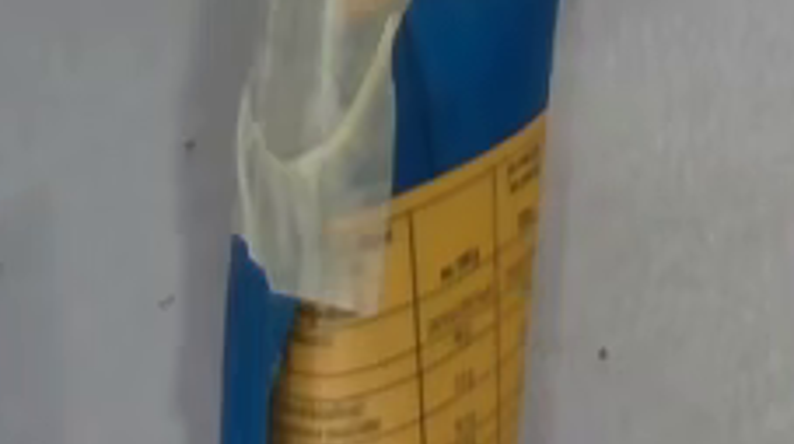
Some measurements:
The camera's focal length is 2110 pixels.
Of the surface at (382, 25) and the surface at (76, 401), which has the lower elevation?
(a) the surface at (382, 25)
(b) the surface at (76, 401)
b
